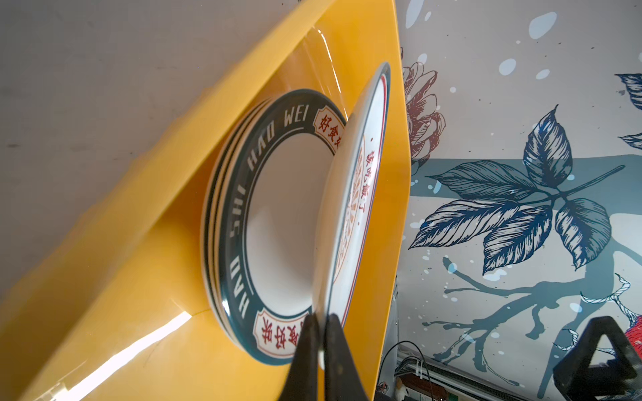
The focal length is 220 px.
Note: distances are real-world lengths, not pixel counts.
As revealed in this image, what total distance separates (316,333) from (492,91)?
0.509 metres

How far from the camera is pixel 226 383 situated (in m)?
0.147

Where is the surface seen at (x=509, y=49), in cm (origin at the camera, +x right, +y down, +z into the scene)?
(32.3, -23.3, 38.4)

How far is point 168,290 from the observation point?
0.369 feet

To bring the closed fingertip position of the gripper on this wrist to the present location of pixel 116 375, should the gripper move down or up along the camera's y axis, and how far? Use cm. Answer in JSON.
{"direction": "down", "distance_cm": 2.1}

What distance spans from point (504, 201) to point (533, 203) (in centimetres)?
4.2

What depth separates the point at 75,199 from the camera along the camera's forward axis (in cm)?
8.4

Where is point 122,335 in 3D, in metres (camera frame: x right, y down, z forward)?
(-0.085, 0.056, 0.097)

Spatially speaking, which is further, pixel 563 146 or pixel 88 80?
pixel 563 146

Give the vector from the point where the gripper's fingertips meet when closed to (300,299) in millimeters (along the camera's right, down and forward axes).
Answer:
(-14, 21, 72)

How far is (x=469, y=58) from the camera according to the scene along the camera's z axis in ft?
1.361

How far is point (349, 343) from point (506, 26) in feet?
1.696

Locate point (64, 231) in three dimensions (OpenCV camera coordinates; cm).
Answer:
(-9.3, 1.2, 8.2)

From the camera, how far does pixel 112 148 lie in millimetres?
92

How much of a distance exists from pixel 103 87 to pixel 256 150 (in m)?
0.063

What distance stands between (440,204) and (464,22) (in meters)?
0.330

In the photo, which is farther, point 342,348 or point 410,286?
point 410,286

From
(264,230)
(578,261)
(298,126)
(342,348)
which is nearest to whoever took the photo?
(342,348)

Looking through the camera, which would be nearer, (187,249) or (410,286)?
(187,249)

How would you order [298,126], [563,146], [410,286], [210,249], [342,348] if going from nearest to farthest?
[342,348]
[210,249]
[298,126]
[563,146]
[410,286]

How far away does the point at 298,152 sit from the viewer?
0.162 meters

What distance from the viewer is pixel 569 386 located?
211mm

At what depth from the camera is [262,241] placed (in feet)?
0.447

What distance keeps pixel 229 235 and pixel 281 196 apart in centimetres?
4.9

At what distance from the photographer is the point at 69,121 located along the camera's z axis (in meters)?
0.081

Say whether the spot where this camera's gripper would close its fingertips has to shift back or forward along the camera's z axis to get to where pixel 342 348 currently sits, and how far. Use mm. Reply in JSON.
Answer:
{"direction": "back", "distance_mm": 21}

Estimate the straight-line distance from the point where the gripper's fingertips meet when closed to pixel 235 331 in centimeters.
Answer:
4.5
